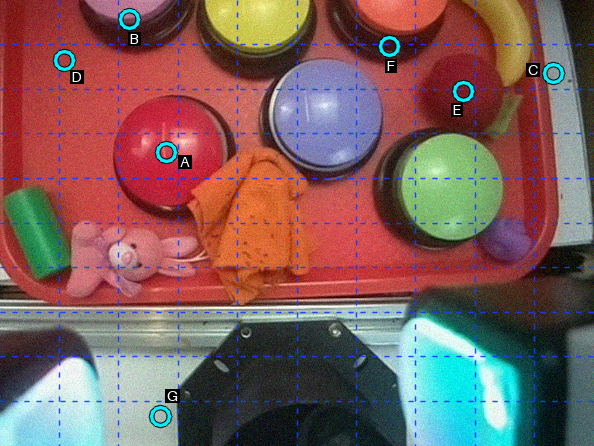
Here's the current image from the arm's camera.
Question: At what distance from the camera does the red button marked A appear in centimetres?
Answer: 25.7 centimetres

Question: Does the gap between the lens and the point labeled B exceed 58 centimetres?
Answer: no

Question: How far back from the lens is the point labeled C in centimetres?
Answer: 32.5 centimetres

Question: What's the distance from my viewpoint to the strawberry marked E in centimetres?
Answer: 26.9 centimetres

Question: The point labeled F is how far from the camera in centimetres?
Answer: 28.7 centimetres

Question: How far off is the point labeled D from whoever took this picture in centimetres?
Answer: 27.7 centimetres

